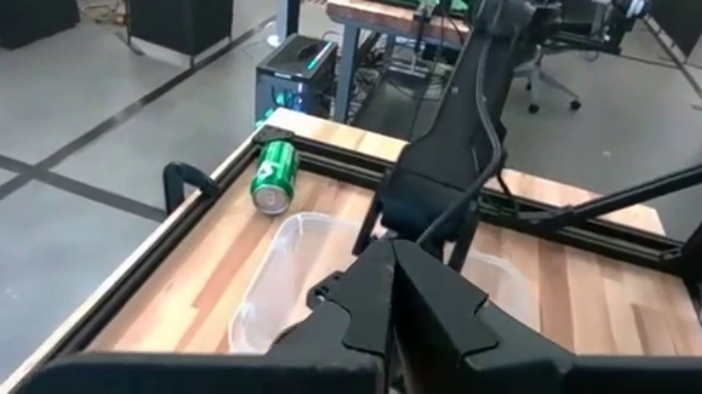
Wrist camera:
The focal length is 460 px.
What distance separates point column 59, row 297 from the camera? The camera is 1.6m from point column 59, row 297.
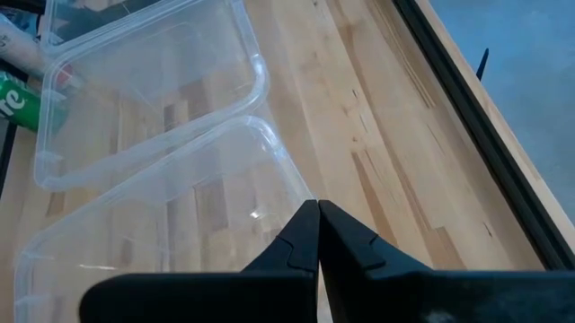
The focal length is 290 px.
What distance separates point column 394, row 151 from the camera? The camera is 0.4m from point column 394, row 151.
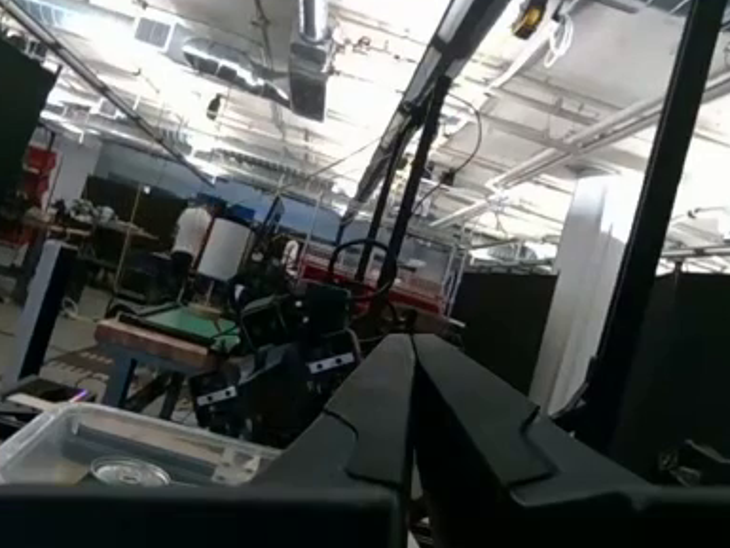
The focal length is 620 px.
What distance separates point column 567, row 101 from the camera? The camera is 4.7m from point column 567, row 101.
